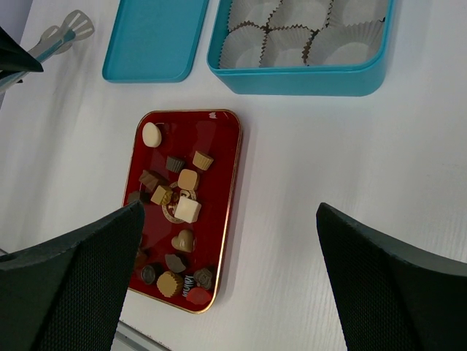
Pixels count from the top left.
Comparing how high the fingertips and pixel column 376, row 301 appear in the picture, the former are higher.
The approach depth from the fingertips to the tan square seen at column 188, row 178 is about 146 millimetres.
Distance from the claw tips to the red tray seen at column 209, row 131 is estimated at 236 millimetres.
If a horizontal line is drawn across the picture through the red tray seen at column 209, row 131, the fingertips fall below it.
